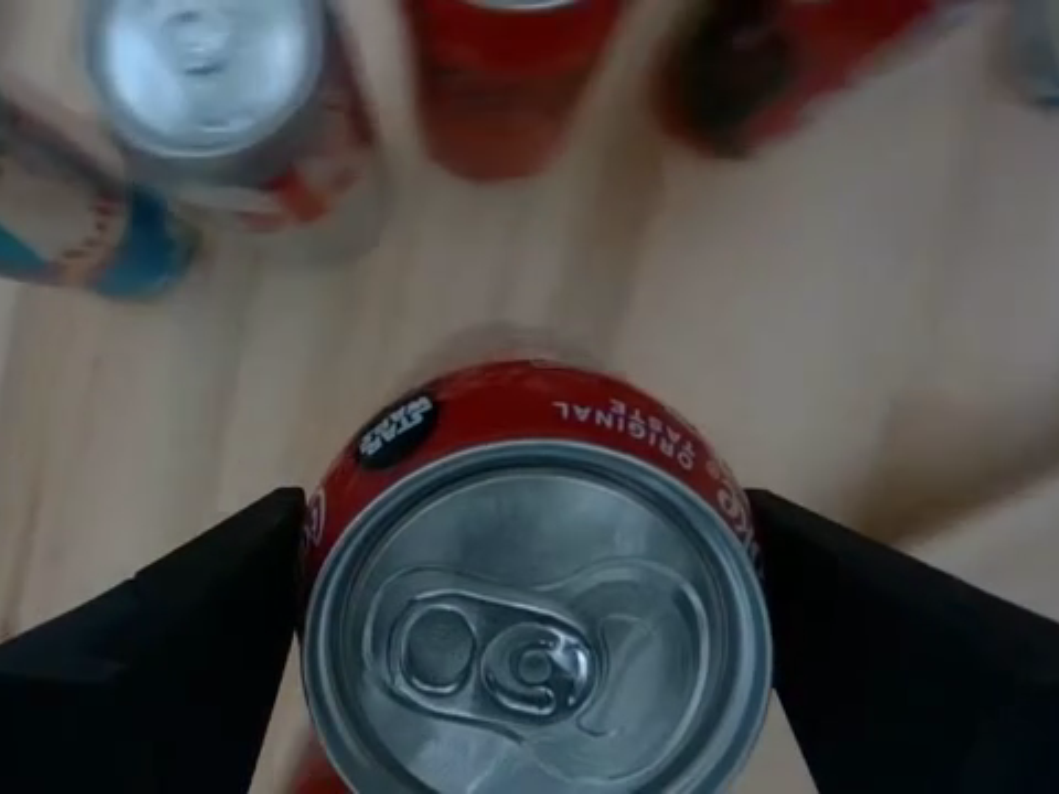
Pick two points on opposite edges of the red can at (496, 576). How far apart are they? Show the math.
True size ≈ 5.2 cm
Edge pixels: (307, 576), (760, 576)
Size in the image = 760 − 307 = 453 px
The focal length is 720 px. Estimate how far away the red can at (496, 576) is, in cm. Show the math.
Depth = focal length × true size ÷ size in the image = 720 × 5.2 ÷ 453 = 8.3 cm
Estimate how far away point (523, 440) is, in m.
0.081
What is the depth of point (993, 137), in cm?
27.3
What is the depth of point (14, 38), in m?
0.271
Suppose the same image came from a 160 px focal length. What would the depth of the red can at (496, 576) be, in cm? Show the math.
Depth = focal length × true size ÷ size in the image = 160 × 5.2 ÷ 453 = 1.8 cm
